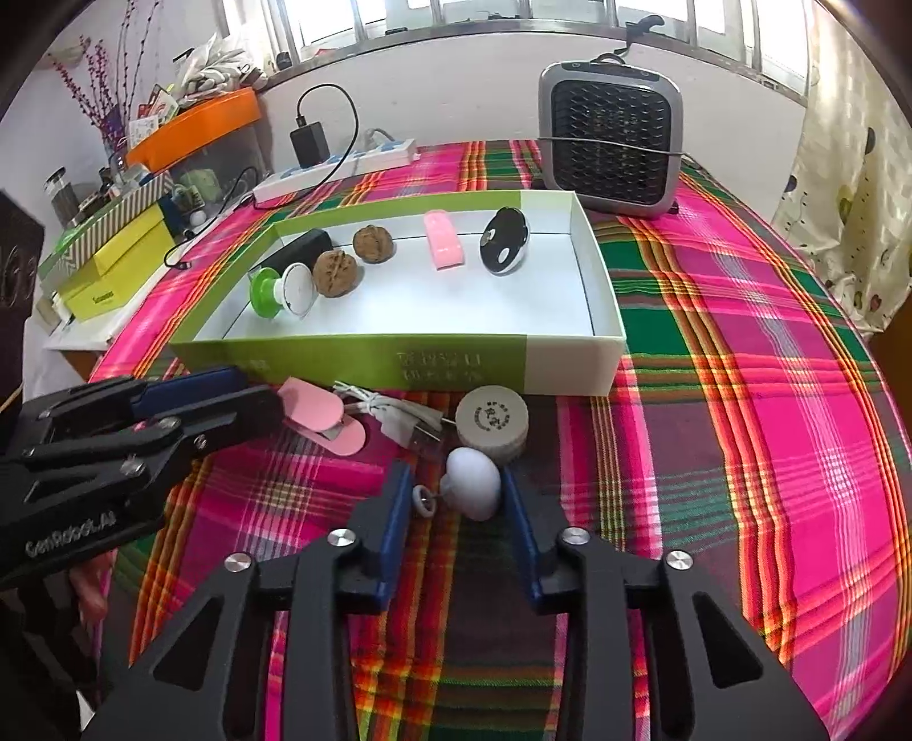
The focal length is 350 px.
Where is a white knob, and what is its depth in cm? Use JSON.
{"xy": [473, 482], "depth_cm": 10.6}
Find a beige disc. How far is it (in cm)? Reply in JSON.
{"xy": [493, 422], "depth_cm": 12.3}
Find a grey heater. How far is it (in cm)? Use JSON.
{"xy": [613, 143], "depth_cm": 19.6}
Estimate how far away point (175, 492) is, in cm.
13.8
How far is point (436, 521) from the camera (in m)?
0.121
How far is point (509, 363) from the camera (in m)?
0.132
